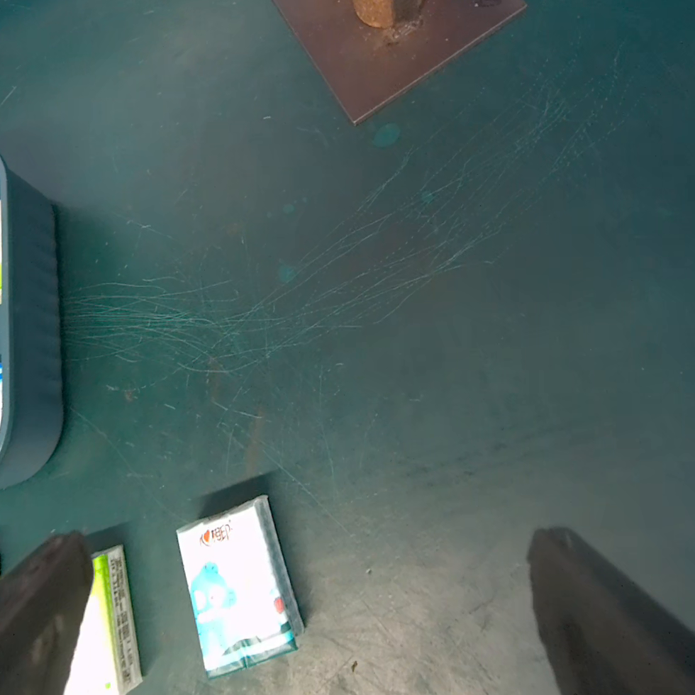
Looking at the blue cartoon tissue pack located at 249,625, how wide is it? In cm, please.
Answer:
5.7 cm
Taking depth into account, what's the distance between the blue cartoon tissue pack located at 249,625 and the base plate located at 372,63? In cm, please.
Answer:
36.4 cm
